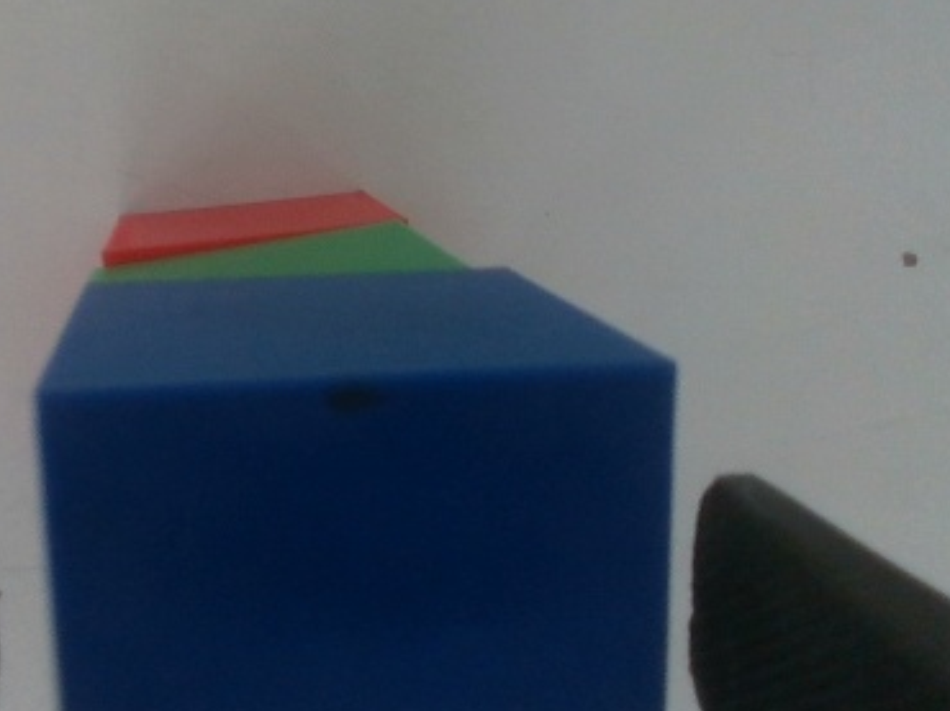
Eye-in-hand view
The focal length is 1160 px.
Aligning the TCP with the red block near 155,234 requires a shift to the left.
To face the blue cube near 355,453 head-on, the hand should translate 0.0 centimetres right and 1.3 centimetres up.
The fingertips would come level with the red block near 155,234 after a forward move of 10.7 centimetres.
